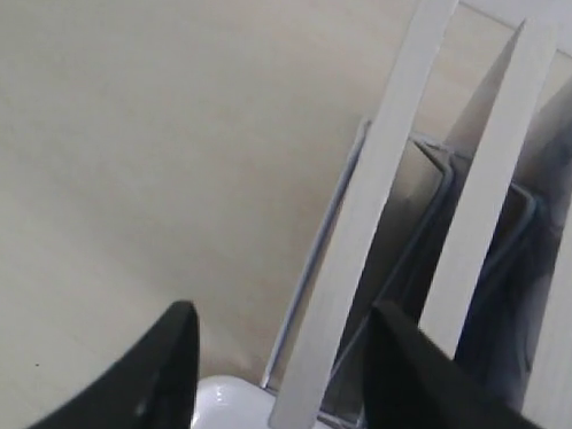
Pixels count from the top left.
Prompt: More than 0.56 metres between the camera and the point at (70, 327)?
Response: no

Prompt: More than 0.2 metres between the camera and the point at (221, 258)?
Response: yes

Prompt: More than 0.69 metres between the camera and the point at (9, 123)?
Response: no

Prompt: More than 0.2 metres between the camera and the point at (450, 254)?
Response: no

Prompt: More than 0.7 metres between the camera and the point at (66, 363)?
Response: no

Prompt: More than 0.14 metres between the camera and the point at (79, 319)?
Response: yes

